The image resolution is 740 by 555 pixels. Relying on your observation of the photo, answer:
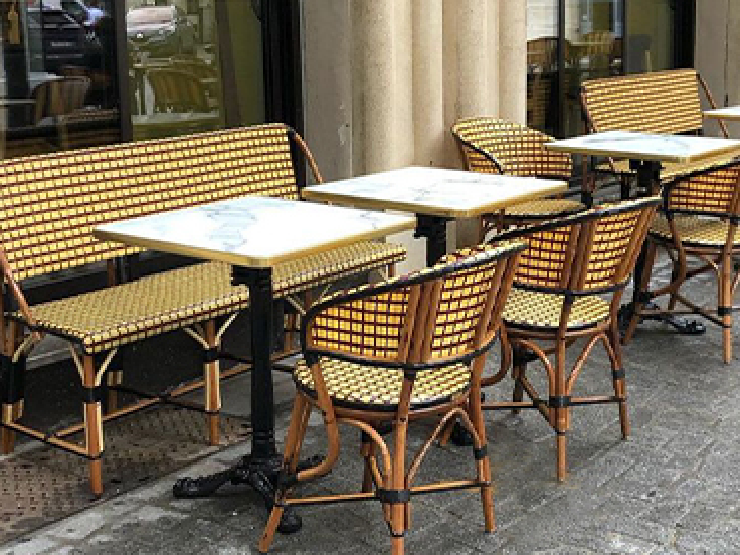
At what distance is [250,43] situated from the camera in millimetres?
6718

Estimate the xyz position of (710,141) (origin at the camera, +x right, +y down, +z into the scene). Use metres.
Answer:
(1.83, -0.73, 6.61)

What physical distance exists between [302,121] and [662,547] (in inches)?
142

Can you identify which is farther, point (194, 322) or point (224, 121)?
point (224, 121)

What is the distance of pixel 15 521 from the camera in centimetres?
438

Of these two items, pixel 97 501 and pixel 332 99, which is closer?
pixel 97 501

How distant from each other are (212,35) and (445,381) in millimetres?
3123

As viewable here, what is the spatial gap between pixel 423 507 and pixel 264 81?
3199 millimetres

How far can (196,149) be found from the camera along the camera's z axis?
5704 mm

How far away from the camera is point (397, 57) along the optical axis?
22.1 ft

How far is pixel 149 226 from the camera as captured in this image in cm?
438

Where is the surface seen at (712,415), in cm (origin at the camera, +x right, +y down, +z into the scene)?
(145, 58, 522)

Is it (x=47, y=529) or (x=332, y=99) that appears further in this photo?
(x=332, y=99)

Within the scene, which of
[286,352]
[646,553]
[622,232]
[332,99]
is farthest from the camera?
[332,99]

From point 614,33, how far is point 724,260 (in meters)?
4.17

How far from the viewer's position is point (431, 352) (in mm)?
3777

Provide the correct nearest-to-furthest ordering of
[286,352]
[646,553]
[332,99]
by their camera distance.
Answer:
[646,553]
[286,352]
[332,99]

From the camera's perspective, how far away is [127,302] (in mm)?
4910

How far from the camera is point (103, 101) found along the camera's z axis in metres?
5.92

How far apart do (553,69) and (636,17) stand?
1365 mm

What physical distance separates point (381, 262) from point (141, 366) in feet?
3.79

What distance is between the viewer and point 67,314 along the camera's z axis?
4.73m

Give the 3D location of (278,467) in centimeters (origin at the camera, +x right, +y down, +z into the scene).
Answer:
(-32, 67, 445)
